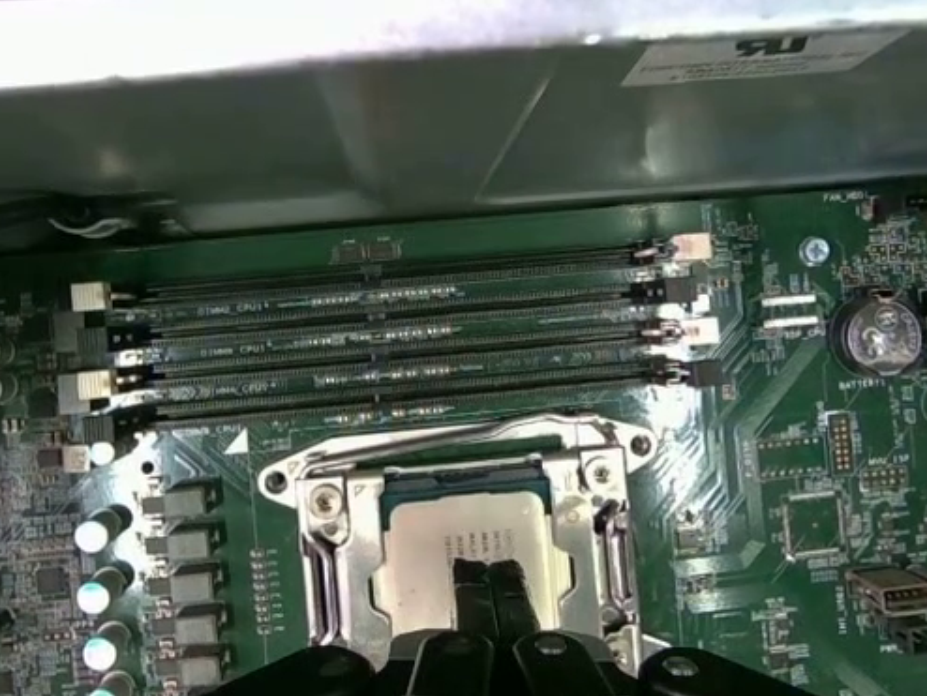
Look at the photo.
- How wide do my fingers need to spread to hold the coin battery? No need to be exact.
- 24 mm
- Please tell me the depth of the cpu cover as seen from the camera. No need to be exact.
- 182 mm
